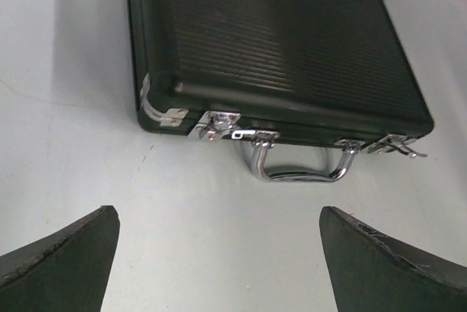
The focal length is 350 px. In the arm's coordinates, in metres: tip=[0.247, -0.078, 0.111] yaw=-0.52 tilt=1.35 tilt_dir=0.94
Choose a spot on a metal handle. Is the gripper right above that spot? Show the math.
Metal handle: at (263, 145)
Spot straight below the gripper: (145, 259)
Gap right in the image ≈ 0.082 m
Gap up in the image ≈ 0.095 m
Image right, in the arm's axes = (cos(yaw), sin(yaw)) = (cos(-0.52), sin(-0.52)) = (0.868, -0.497)
Image up, in the arm's axes = (-sin(yaw), cos(yaw)) = (0.497, 0.868)
Move = gap right · image right + gap up · image up = 0.082 · (0.868, -0.497) + 0.095 · (0.497, 0.868) = (0.118, 0.042) m
Target = tip + move = (0.247, -0.078) + (0.118, 0.042) = (0.365, -0.036) m
Distance to move = √(0.118² + 0.042²) = 0.125 m
Lined up (within 0.02 m)? 0.125 ≥ 0.02, so no
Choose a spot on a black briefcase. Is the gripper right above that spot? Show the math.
Black briefcase: at (271, 63)
Spot straight below the gripper: (145, 259)
Gap right in the image ≈ 0.066 m
Gap up in the image ≈ 0.144 m
Image right, in the arm's axes = (cos(yaw), sin(yaw)) = (cos(-0.52), sin(-0.52)) = (0.868, -0.497)
Image up, in the arm's axes = (-sin(yaw), cos(yaw)) = (0.497, 0.868)
Move = gap right · image right + gap up · image up = 0.066 · (0.868, -0.497) + 0.144 · (0.497, 0.868) = (0.129, 0.092) m
Target = tip + move = (0.247, -0.078) + (0.129, 0.092) = (0.376, 0.014) m
Distance to move = √(0.129² + 0.092²) = 0.158 m
Lined up (within 0.02 m)? 0.158 ≥ 0.02, so no
